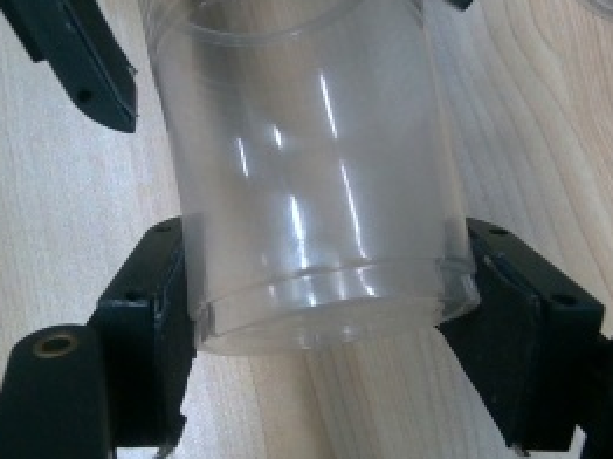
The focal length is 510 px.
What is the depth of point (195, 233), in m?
0.08
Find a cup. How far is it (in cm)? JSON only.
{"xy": [310, 151], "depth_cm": 7.6}
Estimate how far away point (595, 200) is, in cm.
18.8
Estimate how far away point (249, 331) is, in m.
0.08
